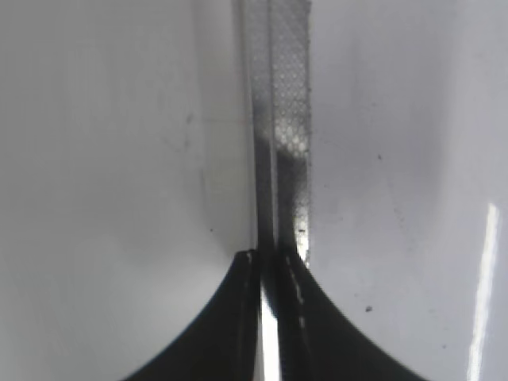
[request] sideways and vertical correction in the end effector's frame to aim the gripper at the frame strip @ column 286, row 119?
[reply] 0.3 inches right; 1.9 inches up
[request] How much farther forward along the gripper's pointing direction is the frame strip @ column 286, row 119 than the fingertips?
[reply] 0.3 inches
